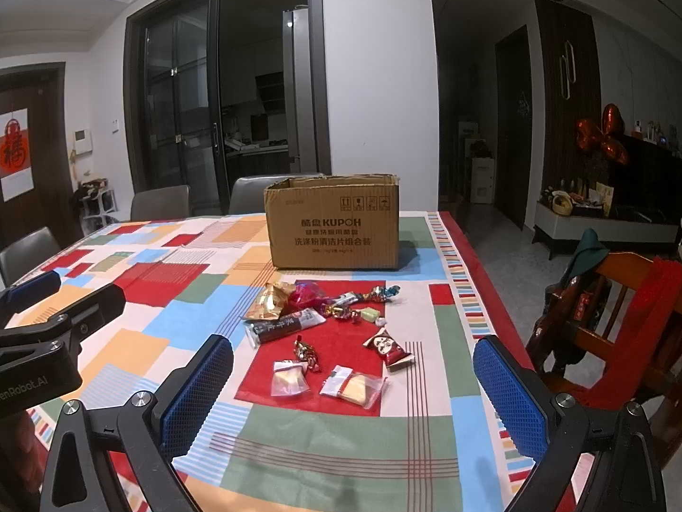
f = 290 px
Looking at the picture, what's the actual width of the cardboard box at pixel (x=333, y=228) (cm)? Something like 23.3 cm.
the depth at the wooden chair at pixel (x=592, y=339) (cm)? Approximately 41.8 cm.
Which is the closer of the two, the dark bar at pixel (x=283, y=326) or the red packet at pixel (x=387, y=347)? Should be the red packet.
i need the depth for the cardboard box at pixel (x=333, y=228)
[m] The cardboard box at pixel (x=333, y=228) sits about 0.500 m away.
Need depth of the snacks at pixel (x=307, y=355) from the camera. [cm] It's roughly 32.2 cm from the lens.
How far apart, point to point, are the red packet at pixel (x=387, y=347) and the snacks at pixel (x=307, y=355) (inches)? Just about 3.7 in.
